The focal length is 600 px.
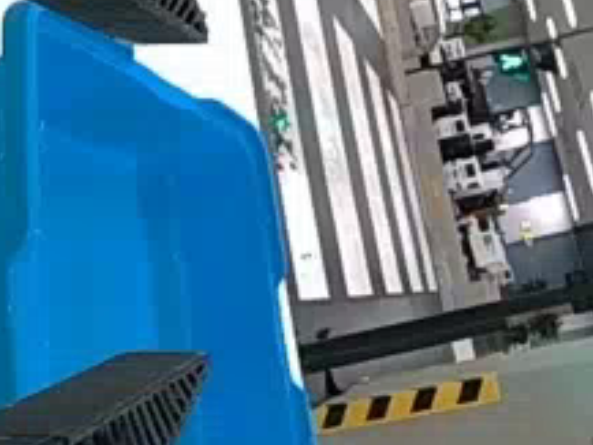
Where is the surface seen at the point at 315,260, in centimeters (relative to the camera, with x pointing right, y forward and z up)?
(10.8, 301.9, -18.9)

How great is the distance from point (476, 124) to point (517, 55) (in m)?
1.14

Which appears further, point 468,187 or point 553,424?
point 468,187

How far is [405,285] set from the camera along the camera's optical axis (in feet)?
15.82

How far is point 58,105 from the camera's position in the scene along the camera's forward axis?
35.8 cm

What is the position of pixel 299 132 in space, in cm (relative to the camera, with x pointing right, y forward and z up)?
(2.7, 321.9, 48.4)

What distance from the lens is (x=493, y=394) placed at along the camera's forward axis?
2220 mm

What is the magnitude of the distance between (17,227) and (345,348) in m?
1.51

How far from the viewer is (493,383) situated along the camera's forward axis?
2.22 m

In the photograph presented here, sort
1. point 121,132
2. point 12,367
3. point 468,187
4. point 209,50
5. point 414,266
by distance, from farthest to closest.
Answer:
1. point 468,187
2. point 414,266
3. point 209,50
4. point 121,132
5. point 12,367

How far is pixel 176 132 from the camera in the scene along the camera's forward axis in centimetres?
42.8

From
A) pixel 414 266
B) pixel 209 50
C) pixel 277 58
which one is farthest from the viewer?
pixel 414 266

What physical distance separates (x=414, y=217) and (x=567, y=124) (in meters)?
3.09

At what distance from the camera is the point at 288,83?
3.19m

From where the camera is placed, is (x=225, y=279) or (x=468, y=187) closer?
(x=225, y=279)

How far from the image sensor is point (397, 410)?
236.1cm

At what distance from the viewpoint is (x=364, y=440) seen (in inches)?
94.65

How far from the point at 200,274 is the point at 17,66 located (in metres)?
0.22

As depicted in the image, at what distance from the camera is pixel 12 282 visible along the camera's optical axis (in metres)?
0.25

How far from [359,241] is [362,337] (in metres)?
2.15

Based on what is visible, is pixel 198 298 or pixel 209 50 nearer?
pixel 198 298

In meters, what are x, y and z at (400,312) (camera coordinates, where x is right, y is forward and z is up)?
(0.804, 4.530, -0.692)

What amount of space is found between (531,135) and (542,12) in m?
1.81
